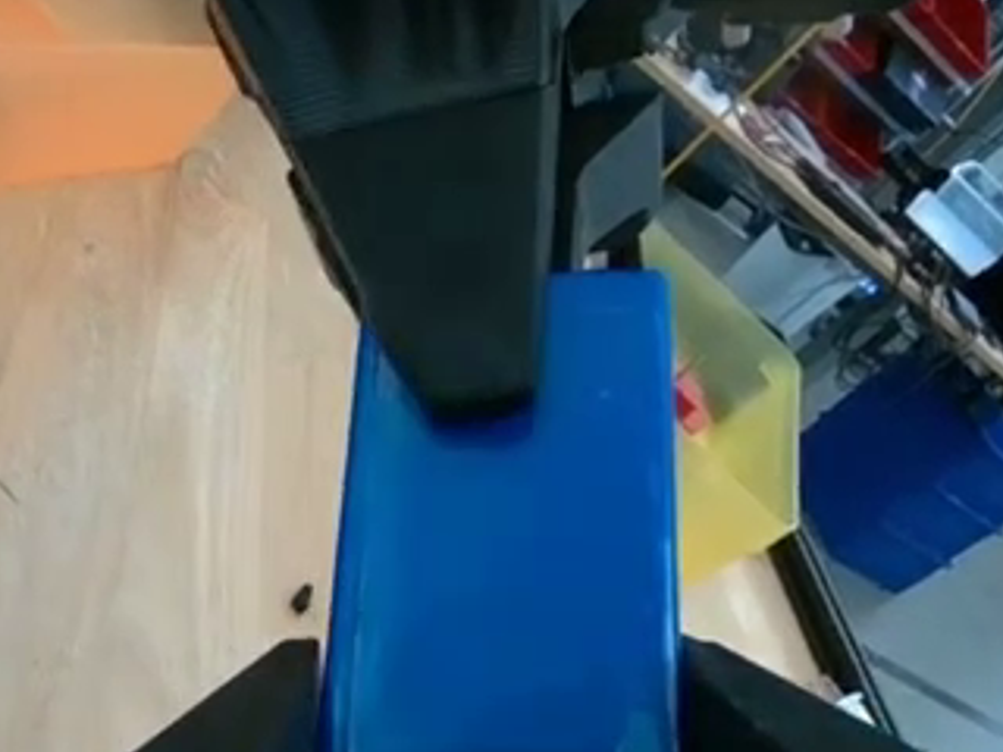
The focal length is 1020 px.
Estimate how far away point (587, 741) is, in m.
0.093
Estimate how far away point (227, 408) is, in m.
0.368
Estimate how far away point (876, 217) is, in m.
2.707
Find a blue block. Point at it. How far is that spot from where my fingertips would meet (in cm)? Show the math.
Where the fingertips would meet: pixel (485, 675), depth ≈ 10.9 cm
Blue block: pixel (496, 715), depth ≈ 9.4 cm
Ahead = object depth − fingertip depth = 9.4 − 10.9 = -1.5 cm
Right of the fingertips ≈ 0.0 cm
Down from the fingertips ≈ 0.1 cm
Distance = √(ahead² + right² + down²) = √((-1.5)² + 0.0² + 0.1²) = 1.5 cm
